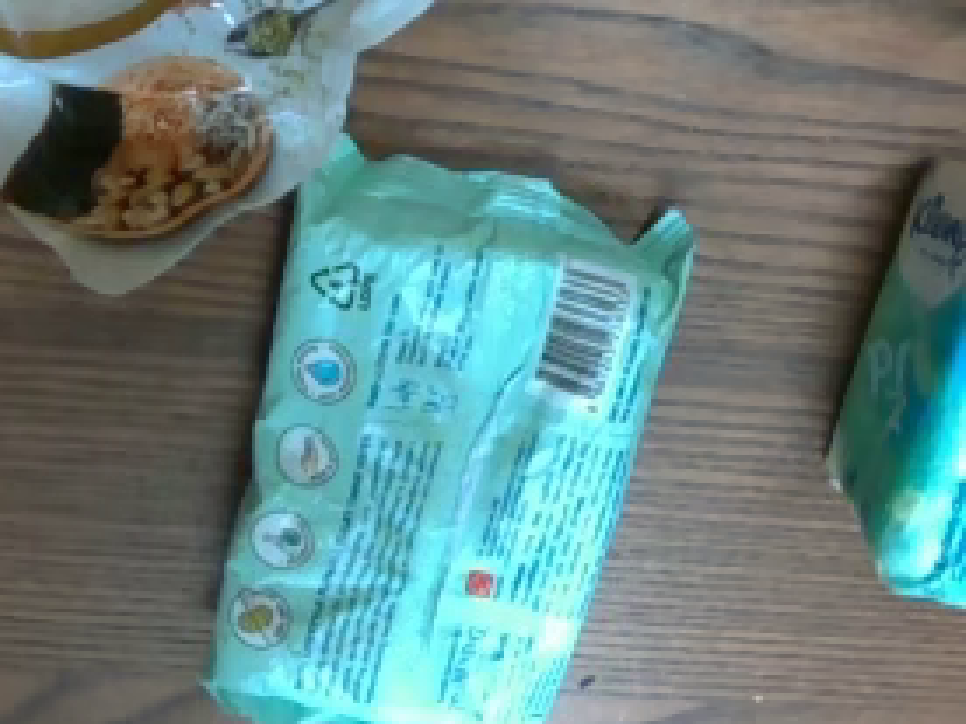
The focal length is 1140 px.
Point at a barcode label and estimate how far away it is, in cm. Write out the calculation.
Location: (589, 323)
Endpoints: (570, 399), (603, 270)
Size in pixels = √((603 − 570)² + (399 − 270)²) = 133 px
Physical size ≈ 2.6 cm
Distance from the camera = focal length × physical size / size in pixels = 1140 × 2.6 / 133 = 22.3 cm
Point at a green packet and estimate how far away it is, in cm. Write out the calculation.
Location: (474, 323)
Endpoints: (258, 424), (621, 501)
Size in pixels = √((621 − 258)² + (501 − 424)²) = 371 px
Physical size ≈ 7.4 cm
Distance from the camera = focal length × physical size / size in pixels = 1140 × 7.4 / 371 = 22.7 cm
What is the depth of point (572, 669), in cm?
26.9
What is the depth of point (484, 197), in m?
0.22
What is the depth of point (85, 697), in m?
0.27
